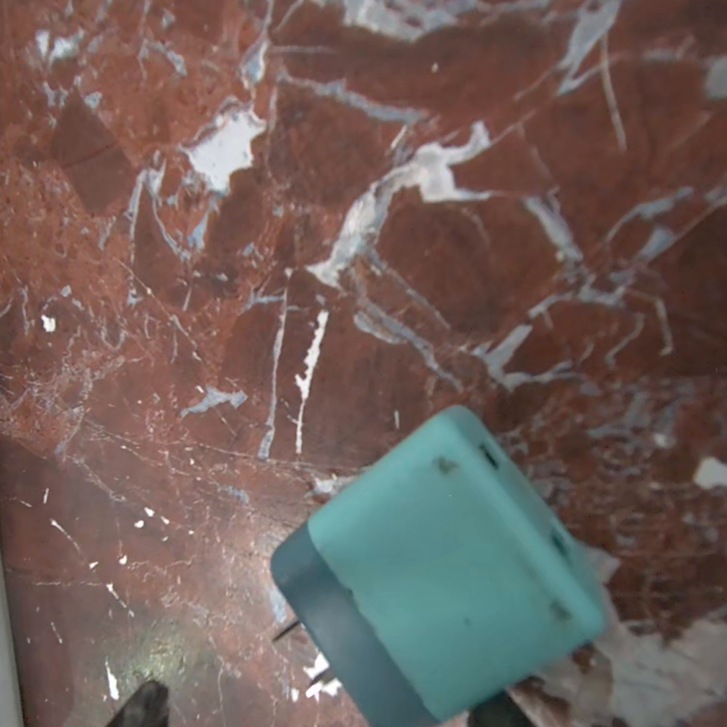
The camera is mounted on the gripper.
Relative to the jaws, the side-to-side position of the teal plug @ (434, 577) is 2.1 cm right.
